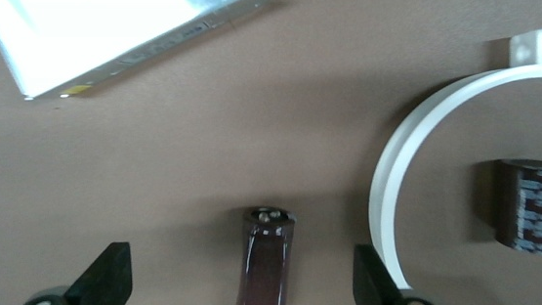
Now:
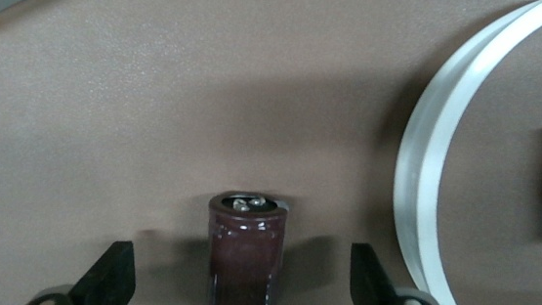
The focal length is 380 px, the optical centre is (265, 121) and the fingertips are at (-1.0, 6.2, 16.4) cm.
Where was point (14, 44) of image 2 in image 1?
[107, 101]
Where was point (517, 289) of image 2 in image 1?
[455, 275]
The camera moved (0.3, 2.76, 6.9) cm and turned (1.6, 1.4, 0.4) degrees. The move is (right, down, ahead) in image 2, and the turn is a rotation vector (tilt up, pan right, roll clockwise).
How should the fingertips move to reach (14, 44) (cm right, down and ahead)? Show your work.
Match in image 1: (107, 101)
Lens distortion: small
Without the rotation = (107, 101) rotated by (-1.6, -1.4, -0.4) degrees = (96, 113)
Shift in x = 96 - 14 = 82 px
Pixels from centre = 96 - 265 = -169 px
Depth = (focal length · move right - pixels from centre · move ahead) / shift = (380 · 0.3 - (-169) · 6.9) / 82 = (114 - (-1166.1)) / 82 = 1280.1 / 82 = 15.6 cm
Right of the camera ≈ -10.5 cm
Down from the camera ≈ -3.2 cm
From the fingertips = (right, down, depth) - fingertips = (-10.5, -3.2, 15.6) - (-1.0, 6.2, 16.4) = (-9.5, -9.4, -0.8) cm
Would the fingertips close on that exact spot? no
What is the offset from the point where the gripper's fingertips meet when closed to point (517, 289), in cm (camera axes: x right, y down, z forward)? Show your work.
Match in image 1: (455, 275)
Lens distortion: small
Without the rotation = (455, 275) rotated by (-1.6, -1.4, -0.4) degrees = (447, 284)
Shift in x = 447 - 517 = -70 px
Pixels from centre = 447 - 265 = 182 px
Depth = (focal length · move right - pixels from centre · move ahead) / shift = (380 · 0.3 - 182 · 6.9) / (-70) = (114 - 1255.8) / (-70) = -1141.8 / (-70) = 16.3 cm
Right of the camera ≈ 10.9 cm
Down from the camera ≈ 7.4 cm
From the fingertips = (right, down, depth) - fingertips = (10.9, 7.4, 16.3) - (-1.0, 6.2, 16.4) = (11.9, 1.2, -0.1) cm
Would the fingertips close on that exact spot? no
